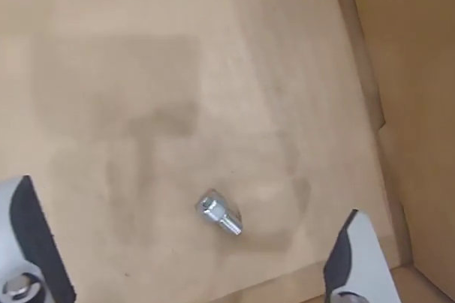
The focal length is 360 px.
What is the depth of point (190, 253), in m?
0.174
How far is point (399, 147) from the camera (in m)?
0.143
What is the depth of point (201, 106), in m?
0.152
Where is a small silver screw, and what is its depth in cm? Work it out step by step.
Position in the image: (215, 207)
Edges: (202, 197), (242, 229)
Size in the image = sqrt((242 - 202)^2 + (229 - 197)^2) = 51 px
Actual size ≈ 2.4 cm
Depth = focal length * actual size / size in the image = 360 * 2.4 / 51 = 16.9 cm
